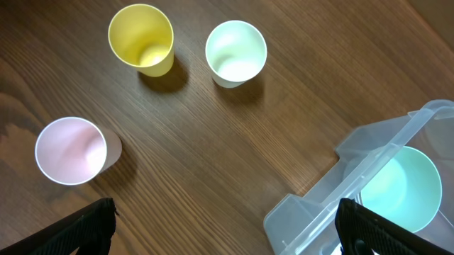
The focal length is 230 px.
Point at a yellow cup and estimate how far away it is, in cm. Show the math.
Position in the image: (140, 31)
Opposite edges: (109, 40), (173, 40)
Span in the image = 173 - 109 = 64 px
Actual span ≈ 8.8 cm
Distance = focal length · actual span / span in the image = 230 · 8.8 / 64 = 31.6 cm
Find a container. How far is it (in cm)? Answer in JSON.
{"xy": [433, 119], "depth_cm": 27.1}
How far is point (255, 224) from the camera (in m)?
0.357
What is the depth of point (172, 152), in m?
0.350
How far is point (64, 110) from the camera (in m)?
0.338
